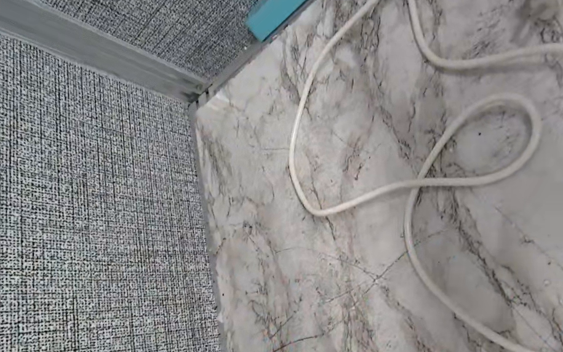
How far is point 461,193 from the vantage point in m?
0.38

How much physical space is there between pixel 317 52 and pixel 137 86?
314 mm

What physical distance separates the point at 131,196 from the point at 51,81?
0.560 feet

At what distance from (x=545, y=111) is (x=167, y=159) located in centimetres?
53.1

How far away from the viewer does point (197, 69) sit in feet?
2.46

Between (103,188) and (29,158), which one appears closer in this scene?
(29,158)

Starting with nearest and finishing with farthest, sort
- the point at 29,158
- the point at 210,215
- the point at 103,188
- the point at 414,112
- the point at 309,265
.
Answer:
the point at 414,112 → the point at 309,265 → the point at 29,158 → the point at 103,188 → the point at 210,215

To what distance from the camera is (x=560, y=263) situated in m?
0.31

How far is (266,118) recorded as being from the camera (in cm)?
58.8

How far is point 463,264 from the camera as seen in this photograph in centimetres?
36.3

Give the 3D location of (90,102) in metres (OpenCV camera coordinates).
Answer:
(-0.264, -0.090, 0.636)

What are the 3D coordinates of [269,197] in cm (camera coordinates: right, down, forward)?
(-1.3, 3.1, 55.6)

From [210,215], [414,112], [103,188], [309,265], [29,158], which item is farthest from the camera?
[210,215]

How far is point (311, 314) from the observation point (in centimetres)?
47.2

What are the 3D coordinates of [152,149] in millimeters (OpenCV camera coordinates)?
(-194, -32, 675)

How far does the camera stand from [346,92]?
0.50 m

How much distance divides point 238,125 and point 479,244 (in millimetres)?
381

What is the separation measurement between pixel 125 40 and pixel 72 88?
0.353 ft

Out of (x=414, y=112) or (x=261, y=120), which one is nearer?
(x=414, y=112)

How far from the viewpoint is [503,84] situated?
0.37m

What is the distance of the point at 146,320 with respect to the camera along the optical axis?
1.822ft

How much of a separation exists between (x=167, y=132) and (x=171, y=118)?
2.9cm
